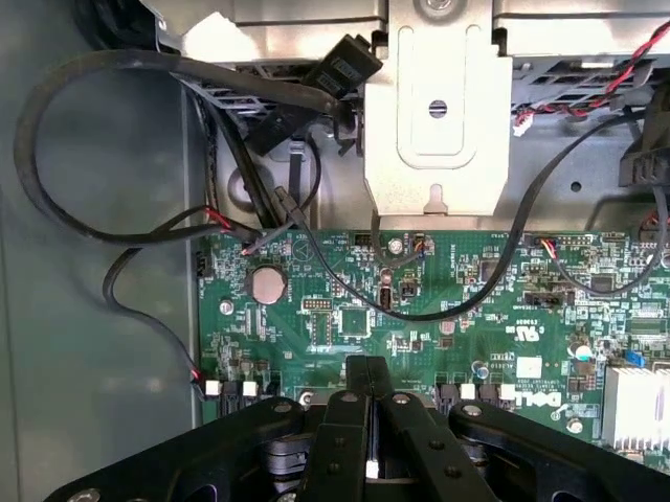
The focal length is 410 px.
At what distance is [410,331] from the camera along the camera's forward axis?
0.230 m

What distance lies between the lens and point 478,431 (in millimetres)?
97

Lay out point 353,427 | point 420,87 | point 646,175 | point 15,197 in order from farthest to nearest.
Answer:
point 646,175
point 420,87
point 15,197
point 353,427

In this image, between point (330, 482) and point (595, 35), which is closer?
point (330, 482)

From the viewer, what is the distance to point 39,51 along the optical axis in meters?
0.124

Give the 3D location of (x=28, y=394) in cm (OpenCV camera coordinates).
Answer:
(-9.0, 4.1, 12.0)

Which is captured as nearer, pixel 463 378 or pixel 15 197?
pixel 15 197

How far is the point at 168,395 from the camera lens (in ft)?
0.675

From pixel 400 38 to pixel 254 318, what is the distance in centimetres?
16.2

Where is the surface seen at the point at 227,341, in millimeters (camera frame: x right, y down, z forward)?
(-62, 50, 238)

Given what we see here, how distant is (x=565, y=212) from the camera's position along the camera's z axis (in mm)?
232

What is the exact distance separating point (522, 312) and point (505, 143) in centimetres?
12.0

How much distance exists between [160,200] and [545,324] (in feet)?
0.694

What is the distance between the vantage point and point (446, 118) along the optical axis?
13.7cm

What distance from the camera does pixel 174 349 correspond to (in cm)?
21.3

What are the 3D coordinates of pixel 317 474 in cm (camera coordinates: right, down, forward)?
(-0.3, 4.0, 7.4)

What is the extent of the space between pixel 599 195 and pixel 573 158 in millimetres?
26

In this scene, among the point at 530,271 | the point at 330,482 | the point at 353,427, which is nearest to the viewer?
the point at 330,482

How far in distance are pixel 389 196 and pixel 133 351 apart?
0.413 feet

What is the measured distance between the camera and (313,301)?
0.233m

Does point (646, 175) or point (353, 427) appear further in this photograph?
point (646, 175)

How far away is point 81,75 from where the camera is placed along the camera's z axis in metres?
0.113

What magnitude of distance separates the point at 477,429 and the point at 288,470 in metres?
0.047
